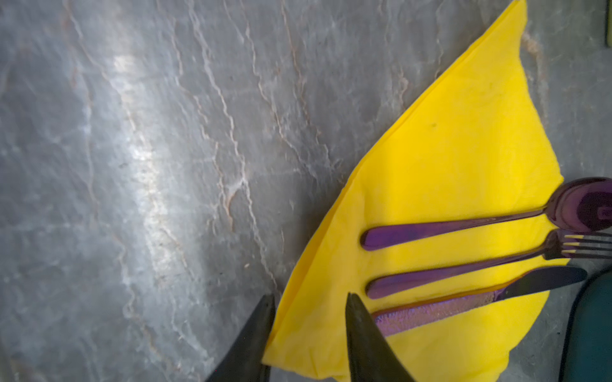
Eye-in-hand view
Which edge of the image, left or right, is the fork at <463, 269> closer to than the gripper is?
right
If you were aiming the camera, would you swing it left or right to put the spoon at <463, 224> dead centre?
right
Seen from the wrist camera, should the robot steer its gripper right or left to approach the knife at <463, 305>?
right
